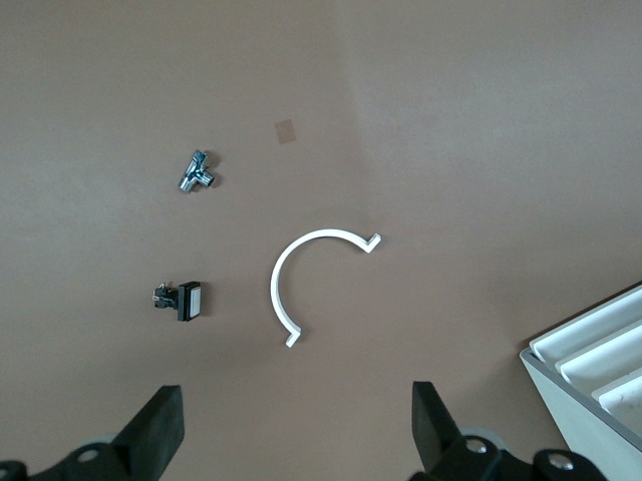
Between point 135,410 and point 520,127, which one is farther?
point 135,410

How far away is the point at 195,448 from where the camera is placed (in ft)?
1.901

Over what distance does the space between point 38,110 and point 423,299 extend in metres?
0.594

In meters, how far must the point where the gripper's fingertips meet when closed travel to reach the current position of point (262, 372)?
0.428

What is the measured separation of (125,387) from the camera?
56.9 cm

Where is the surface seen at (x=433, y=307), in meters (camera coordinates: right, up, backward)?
(0.156, -0.089, -0.554)

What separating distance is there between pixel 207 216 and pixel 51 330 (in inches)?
11.24

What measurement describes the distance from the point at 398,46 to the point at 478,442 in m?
0.524

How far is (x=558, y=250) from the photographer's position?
544mm

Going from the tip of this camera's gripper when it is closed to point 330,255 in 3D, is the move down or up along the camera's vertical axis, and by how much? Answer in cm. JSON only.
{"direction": "up", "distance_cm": 4.8}

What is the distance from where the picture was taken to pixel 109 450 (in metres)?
0.107

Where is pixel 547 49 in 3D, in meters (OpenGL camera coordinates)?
(0.298, 0.262, -0.515)

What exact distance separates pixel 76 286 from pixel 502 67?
0.666 meters

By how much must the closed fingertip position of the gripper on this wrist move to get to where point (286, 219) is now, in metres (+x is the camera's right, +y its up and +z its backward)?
(-0.042, 0.097, -0.378)

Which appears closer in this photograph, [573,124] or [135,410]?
[573,124]

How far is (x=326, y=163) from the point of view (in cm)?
53.3

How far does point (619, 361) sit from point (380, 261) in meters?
0.316

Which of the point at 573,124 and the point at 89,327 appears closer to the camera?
the point at 573,124

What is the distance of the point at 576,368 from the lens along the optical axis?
476 mm

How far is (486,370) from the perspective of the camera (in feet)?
1.850

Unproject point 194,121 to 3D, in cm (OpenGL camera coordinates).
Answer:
(-17.7, 16.8, -52.8)

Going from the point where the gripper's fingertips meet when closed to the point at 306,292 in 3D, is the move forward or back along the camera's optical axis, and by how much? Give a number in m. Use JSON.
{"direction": "forward", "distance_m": 0.389}

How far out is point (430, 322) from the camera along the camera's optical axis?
0.557 m

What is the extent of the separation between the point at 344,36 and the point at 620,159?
16.27 inches

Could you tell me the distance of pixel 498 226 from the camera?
1.776 ft
